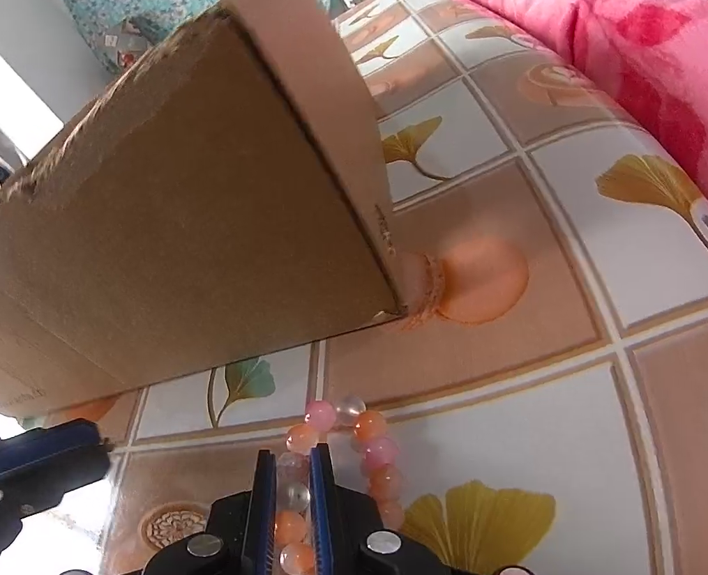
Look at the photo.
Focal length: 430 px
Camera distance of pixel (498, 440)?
4.2 in.
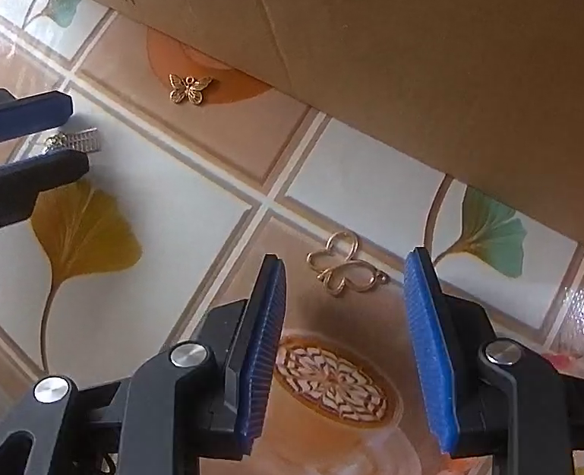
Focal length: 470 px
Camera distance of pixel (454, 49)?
4.5 in.
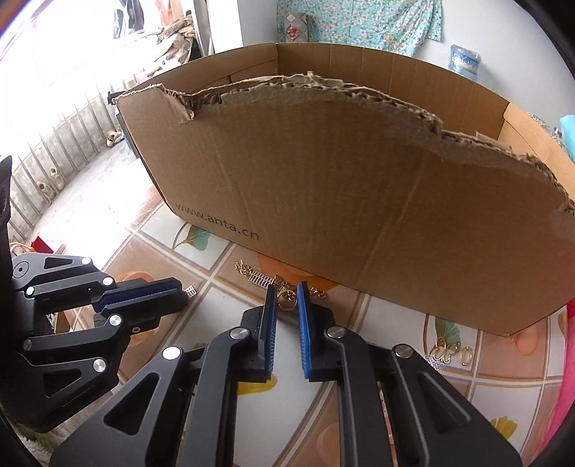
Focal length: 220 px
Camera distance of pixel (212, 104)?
2.4 in.
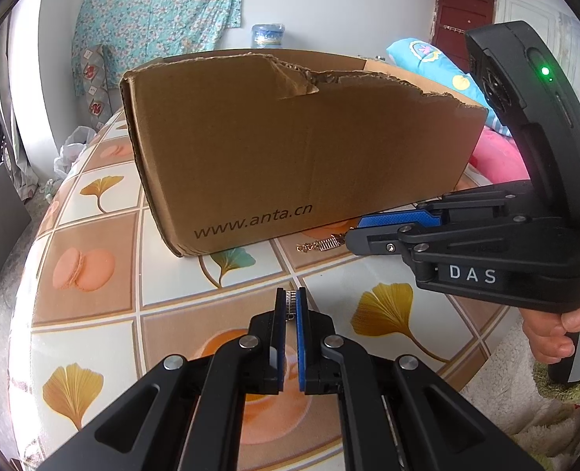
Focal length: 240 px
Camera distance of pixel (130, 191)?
7.4 in.
